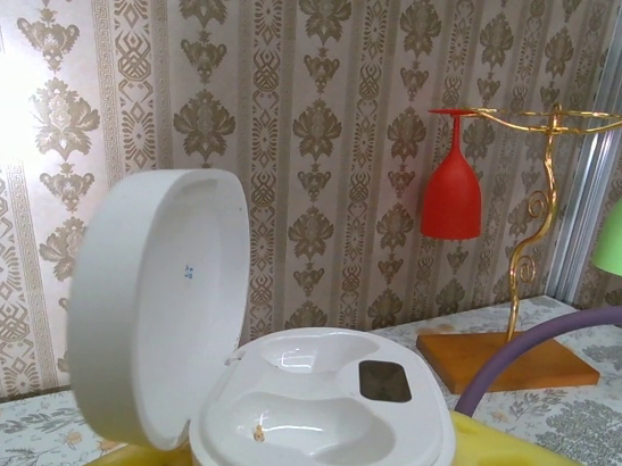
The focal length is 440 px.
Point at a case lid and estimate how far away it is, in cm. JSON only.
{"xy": [162, 264], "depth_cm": 6.9}
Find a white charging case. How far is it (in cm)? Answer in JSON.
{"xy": [318, 431], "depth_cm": 6.1}
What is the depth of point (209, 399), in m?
0.067
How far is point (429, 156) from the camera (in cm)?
65.4
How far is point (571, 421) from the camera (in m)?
0.512
